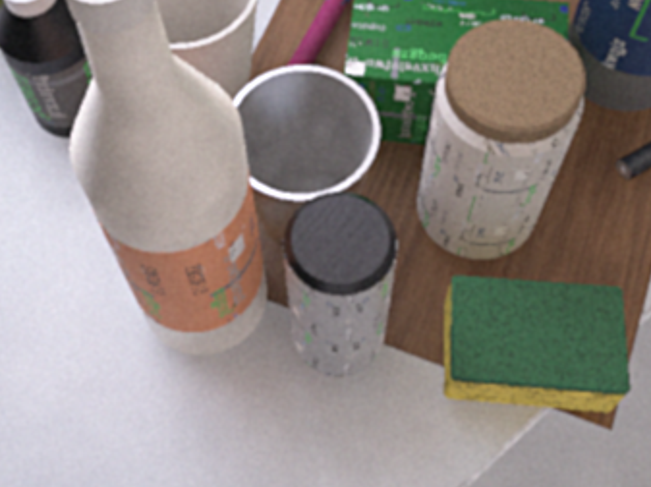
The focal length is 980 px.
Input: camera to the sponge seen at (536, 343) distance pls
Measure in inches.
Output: 21.1 inches
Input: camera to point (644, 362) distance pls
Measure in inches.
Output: 49.1 inches
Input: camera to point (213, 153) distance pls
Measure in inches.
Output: 15.8 inches
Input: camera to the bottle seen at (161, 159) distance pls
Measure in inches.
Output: 15.2 inches
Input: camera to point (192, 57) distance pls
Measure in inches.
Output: 21.7 inches
